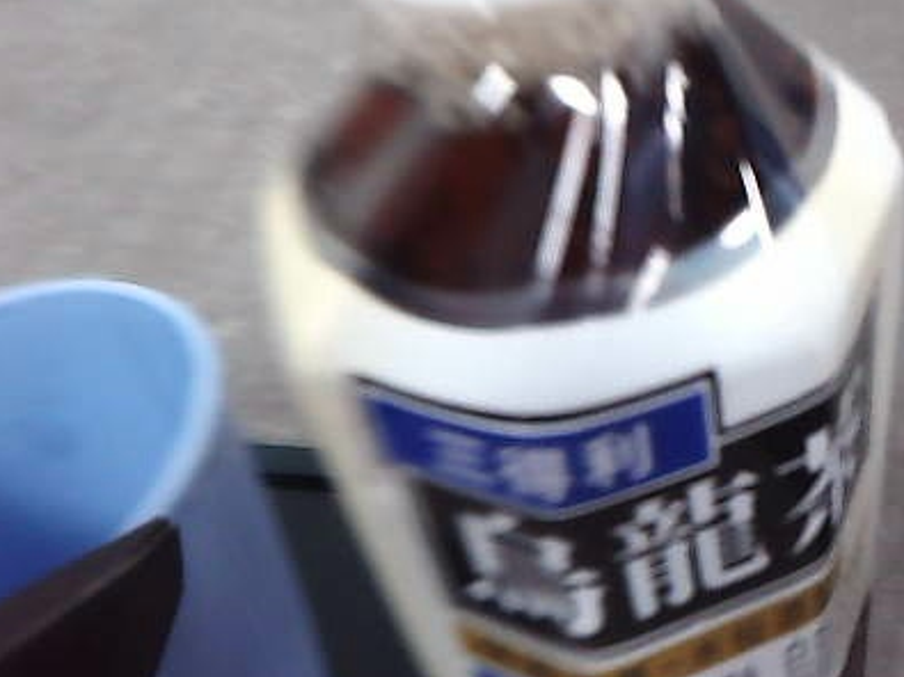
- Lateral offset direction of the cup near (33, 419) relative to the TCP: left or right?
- Hmm, left.
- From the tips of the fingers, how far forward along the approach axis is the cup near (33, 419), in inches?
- Around 3.1 in to go.
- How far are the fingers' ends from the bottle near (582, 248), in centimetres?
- roughly 5.5 cm
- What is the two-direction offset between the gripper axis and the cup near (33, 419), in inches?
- Go 4.1 in to the left and 0.9 in down.
